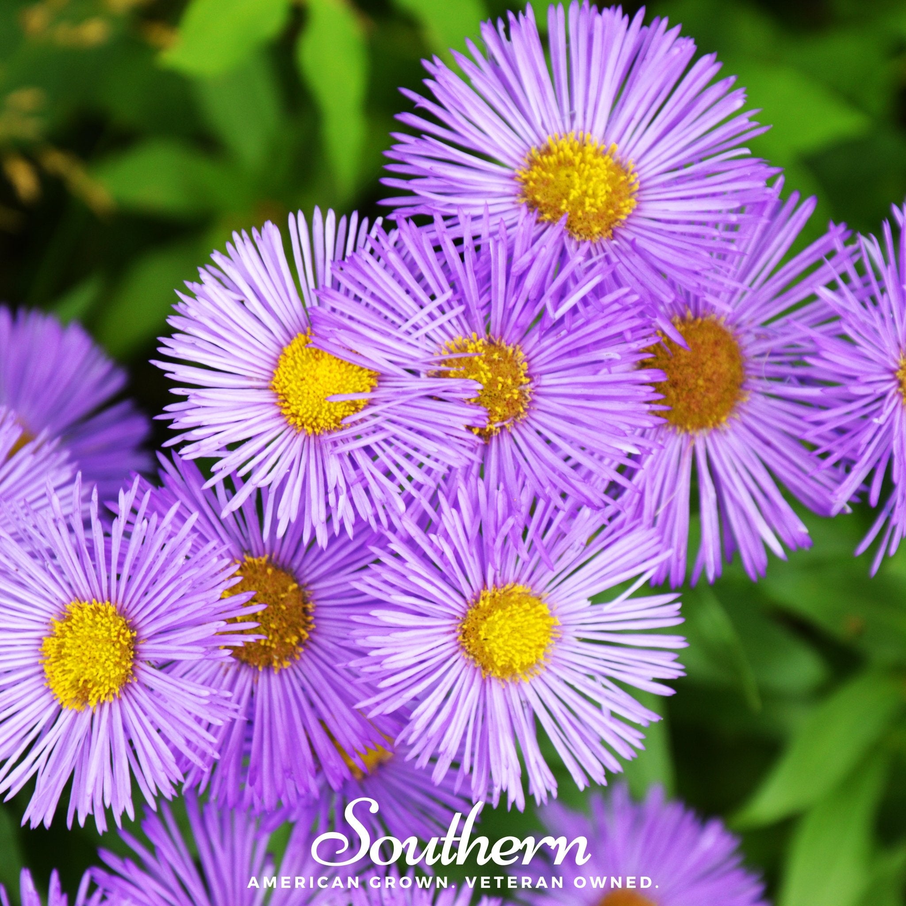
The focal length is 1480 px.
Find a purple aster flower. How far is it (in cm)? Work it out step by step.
Position in the image: (742, 405)
Endpoints: (707, 576), (777, 187)
Size in pixels = √((777 − 707)² + (576 − 187)²) = 395 px
Physical size ≈ 4.3 cm
Depth = focal length × physical size ÷ size in pixels = 1480 × 4.3 ÷ 395 = 16.1 cm
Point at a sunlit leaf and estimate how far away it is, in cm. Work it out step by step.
Position in the image: (170, 180)
Endpoints: (93, 171), (243, 190)
Size in pixels = √((243 − 93)² + (190 − 171)²) = 151 px
Physical size ≈ 2.2 cm
Depth = focal length × physical size ÷ size in pixels = 1480 × 2.2 ÷ 151 = 21.6 cm
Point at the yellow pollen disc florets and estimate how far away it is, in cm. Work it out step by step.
Position in the image: (274, 616)
Endpoints: (266, 555), (280, 669)
Size in pixels = √((280 − 266)² + (669 − 555)²) = 115 px
Physical size ≈ 1.2 cm
Depth = focal length × physical size ÷ size in pixels = 1480 × 1.2 ÷ 115 = 15.4 cm
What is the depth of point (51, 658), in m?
0.151
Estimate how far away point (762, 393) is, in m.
0.167
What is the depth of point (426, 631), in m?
0.148
